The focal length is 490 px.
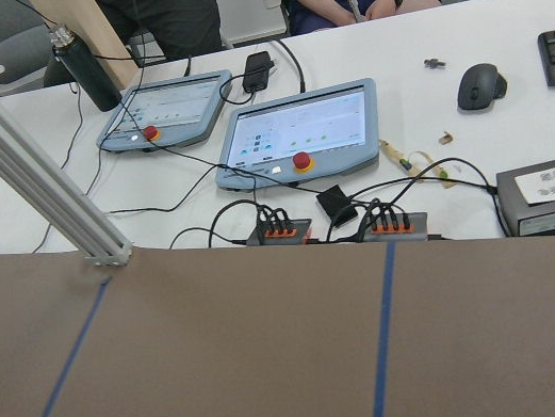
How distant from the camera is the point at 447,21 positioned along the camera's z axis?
3.242ft

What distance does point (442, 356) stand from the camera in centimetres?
47.6

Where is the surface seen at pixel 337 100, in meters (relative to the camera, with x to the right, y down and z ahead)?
(0.110, -0.199, 0.904)

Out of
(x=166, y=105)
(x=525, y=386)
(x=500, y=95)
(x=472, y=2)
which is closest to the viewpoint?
(x=525, y=386)

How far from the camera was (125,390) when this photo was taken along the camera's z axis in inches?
22.78

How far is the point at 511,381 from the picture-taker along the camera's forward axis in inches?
17.40

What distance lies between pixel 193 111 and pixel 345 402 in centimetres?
74.3

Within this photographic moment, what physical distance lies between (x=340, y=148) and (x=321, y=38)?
413 mm

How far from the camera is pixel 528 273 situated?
1.628 feet

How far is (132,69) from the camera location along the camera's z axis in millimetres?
1311

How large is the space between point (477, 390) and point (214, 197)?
569mm

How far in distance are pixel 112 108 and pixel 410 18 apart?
0.756 m

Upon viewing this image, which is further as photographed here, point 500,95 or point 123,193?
point 123,193

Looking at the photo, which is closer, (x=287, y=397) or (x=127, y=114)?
(x=287, y=397)

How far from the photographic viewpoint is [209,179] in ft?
3.068

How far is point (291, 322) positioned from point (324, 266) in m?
0.078

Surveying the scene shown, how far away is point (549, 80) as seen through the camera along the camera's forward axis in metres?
0.785

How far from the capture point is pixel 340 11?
1497mm

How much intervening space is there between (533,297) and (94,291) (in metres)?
0.551

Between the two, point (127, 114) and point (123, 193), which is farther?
point (127, 114)

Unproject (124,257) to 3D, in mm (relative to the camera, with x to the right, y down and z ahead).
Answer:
(-215, 68, 694)

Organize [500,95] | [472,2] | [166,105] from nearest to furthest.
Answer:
[500,95], [472,2], [166,105]

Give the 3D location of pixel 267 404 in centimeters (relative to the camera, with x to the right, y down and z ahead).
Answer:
(-1.0, 19.9, 50.8)
